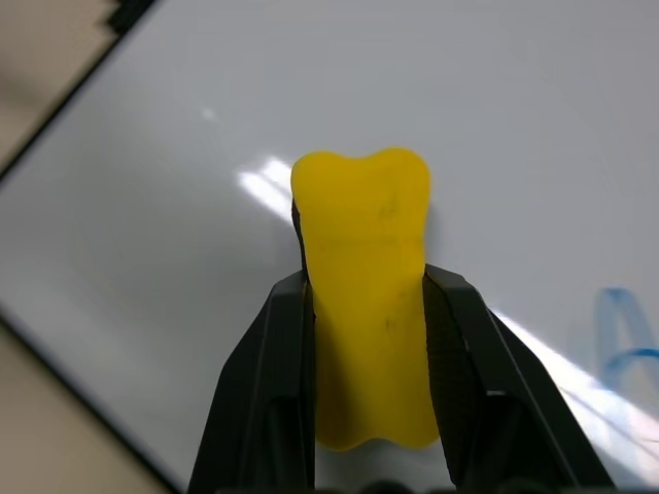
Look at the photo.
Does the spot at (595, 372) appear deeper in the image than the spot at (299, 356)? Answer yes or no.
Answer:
Yes
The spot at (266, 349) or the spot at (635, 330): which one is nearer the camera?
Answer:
The spot at (266, 349)
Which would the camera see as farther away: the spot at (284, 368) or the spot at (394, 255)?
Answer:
The spot at (394, 255)
